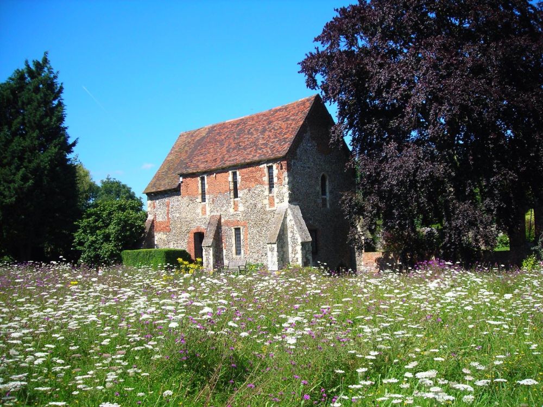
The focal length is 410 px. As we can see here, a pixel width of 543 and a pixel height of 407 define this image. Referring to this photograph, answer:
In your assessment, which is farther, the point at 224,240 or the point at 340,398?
the point at 224,240

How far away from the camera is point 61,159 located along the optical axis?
27547 mm

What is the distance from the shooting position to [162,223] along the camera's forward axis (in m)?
26.8

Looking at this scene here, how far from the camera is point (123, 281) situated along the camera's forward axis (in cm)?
1107

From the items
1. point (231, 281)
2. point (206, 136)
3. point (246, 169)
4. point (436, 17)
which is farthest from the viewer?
point (206, 136)

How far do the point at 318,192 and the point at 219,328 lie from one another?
53.7 feet

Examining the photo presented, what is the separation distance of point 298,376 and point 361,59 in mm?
16257

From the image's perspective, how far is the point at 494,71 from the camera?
15469 millimetres

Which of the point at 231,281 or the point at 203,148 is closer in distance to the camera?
the point at 231,281

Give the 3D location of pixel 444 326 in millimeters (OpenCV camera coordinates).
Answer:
(2821, 2009, 6699)

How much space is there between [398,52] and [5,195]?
23603 mm

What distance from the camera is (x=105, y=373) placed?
495 cm

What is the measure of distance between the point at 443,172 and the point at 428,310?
10.1 meters

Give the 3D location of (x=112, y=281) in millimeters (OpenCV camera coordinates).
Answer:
(-4258, 2082, 11008)

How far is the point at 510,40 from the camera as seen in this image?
15.1 metres

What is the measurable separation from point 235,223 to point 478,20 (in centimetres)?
1459

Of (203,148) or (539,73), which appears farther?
(203,148)

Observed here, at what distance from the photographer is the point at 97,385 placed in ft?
15.6

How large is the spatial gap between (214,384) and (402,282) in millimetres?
6996

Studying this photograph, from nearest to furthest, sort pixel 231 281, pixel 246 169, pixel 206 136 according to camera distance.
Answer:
1. pixel 231 281
2. pixel 246 169
3. pixel 206 136

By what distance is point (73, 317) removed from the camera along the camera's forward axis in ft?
20.8

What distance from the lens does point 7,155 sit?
84.2ft

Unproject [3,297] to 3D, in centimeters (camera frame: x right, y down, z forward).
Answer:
(-566, 199, 870)
